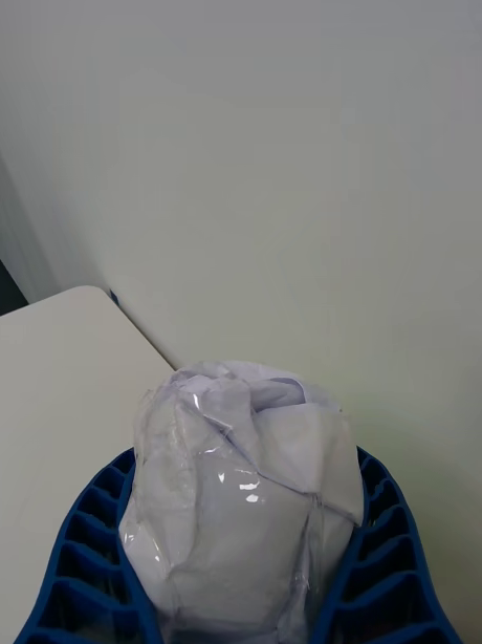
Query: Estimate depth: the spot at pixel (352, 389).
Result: About 299 mm from the camera.
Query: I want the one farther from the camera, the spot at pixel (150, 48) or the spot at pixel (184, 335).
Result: The spot at pixel (184, 335) is the more distant one.
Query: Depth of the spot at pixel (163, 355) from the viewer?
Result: Estimated at 591 mm.
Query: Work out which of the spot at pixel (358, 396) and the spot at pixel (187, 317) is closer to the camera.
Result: the spot at pixel (358, 396)
